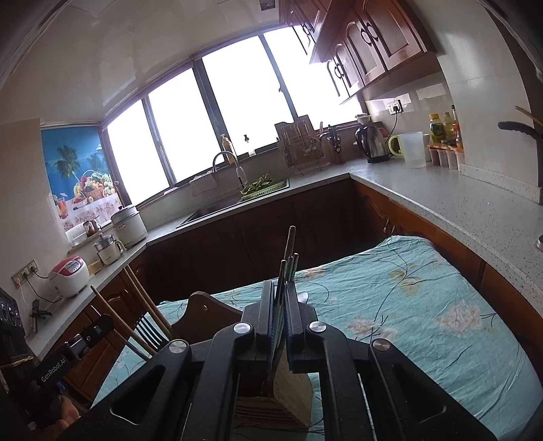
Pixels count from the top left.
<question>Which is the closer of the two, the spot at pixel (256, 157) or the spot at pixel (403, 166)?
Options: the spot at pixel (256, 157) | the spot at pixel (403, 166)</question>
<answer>the spot at pixel (403, 166)</answer>
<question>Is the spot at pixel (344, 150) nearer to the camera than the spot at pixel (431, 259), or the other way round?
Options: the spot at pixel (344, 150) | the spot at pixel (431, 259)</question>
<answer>the spot at pixel (431, 259)</answer>
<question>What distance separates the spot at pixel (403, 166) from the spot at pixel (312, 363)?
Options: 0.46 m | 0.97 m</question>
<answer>0.97 m</answer>
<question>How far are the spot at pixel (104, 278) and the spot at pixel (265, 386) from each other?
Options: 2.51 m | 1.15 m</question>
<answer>1.15 m</answer>
